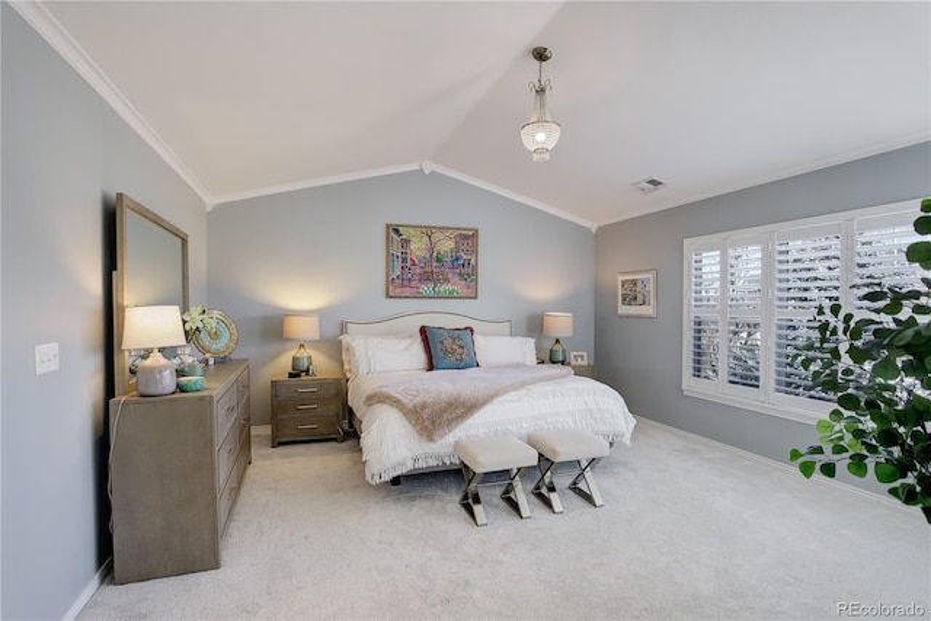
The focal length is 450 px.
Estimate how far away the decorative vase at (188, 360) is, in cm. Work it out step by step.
Edge pixels: (187, 344), (187, 376)
True size ≈ 19.0 cm
Size in pixels = 376 − 344 = 32 px
Distance = focal length × true size ÷ size in pixels = 450 × 19.0 ÷ 32 = 267.2 cm
